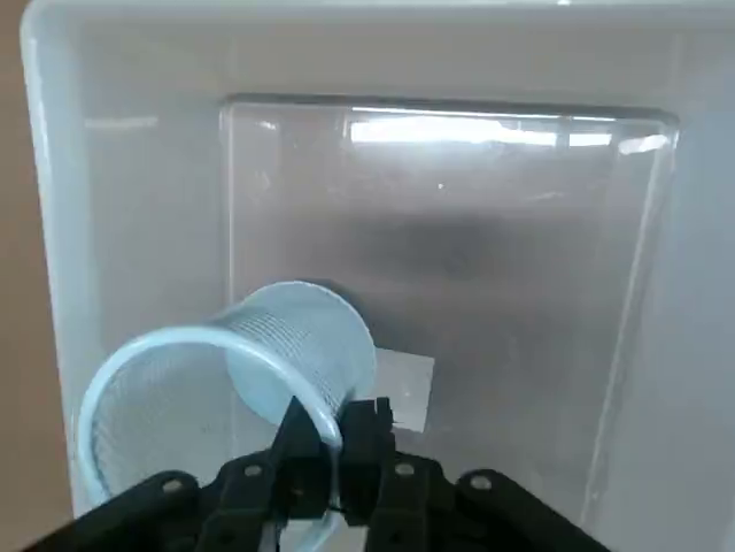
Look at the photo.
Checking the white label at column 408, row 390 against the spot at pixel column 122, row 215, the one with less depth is the spot at pixel column 122, row 215.
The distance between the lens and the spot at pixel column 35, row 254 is 27.7 centimeters.
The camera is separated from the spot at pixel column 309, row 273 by 24.2 centimeters.
